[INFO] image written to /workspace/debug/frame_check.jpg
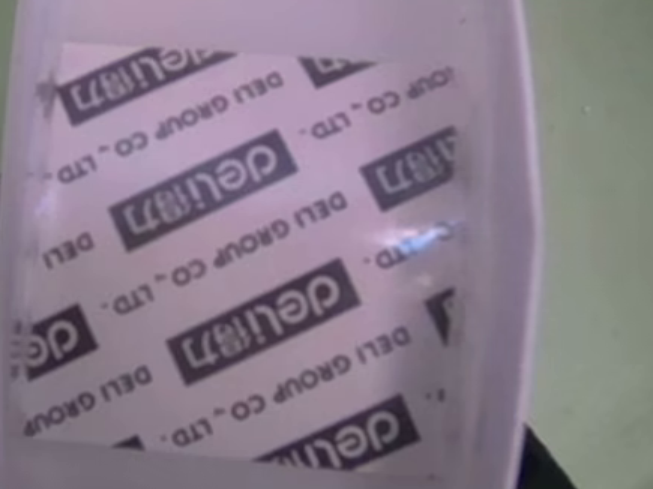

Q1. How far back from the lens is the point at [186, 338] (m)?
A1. ~0.073 m

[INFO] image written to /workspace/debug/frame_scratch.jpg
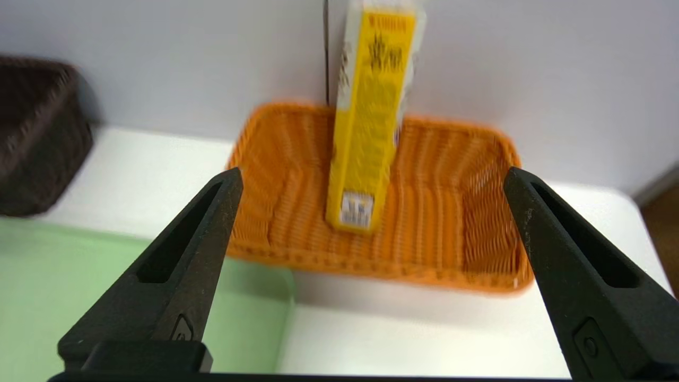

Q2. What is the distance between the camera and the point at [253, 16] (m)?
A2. ~0.337 m

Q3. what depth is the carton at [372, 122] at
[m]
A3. ~0.297 m

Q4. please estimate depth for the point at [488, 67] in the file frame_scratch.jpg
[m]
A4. ~0.350 m

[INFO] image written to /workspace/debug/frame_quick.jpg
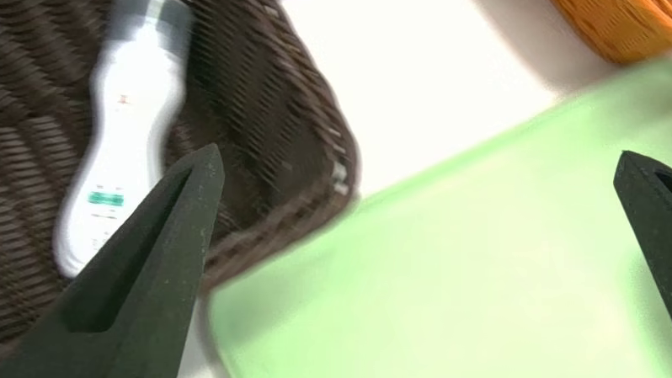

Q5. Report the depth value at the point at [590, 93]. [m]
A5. ~0.379 m

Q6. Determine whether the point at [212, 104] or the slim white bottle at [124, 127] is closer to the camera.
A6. the slim white bottle at [124, 127]

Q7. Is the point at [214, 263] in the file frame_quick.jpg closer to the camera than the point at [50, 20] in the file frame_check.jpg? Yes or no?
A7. no

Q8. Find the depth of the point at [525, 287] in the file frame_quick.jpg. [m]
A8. ~0.318 m

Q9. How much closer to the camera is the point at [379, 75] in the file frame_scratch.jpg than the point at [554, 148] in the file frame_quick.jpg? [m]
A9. 0.084 m

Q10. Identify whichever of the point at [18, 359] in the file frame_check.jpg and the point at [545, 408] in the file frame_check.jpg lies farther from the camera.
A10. the point at [545, 408] in the file frame_check.jpg

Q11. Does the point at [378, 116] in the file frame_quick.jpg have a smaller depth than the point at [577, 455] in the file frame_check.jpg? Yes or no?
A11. no

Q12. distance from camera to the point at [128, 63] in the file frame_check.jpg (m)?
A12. ~0.078 m

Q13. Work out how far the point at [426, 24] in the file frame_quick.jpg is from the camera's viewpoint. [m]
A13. ~0.403 m

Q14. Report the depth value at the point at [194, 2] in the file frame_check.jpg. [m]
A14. ~0.082 m

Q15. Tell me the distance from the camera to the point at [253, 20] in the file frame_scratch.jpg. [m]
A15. ~0.340 m

